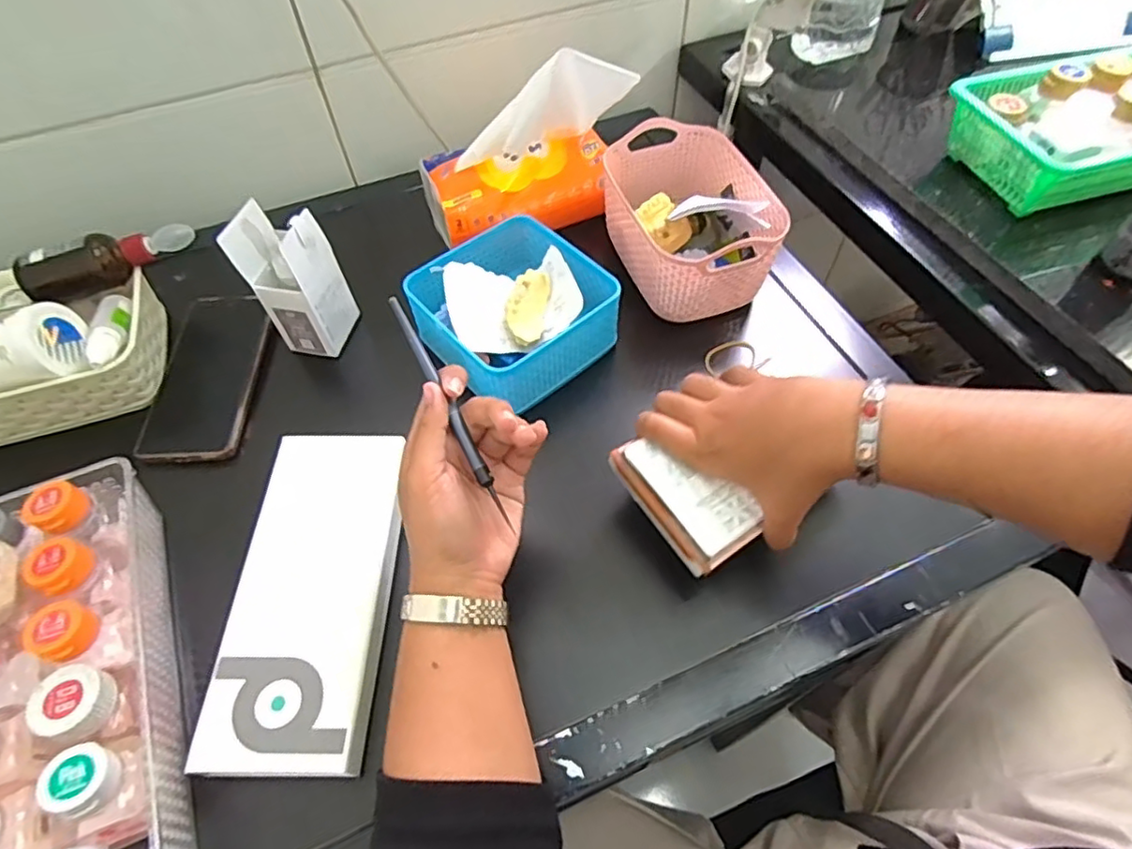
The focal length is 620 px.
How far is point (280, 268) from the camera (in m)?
0.471
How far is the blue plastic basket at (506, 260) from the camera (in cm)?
49.9
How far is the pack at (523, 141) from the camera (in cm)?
55.3
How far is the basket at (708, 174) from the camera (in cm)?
54.6
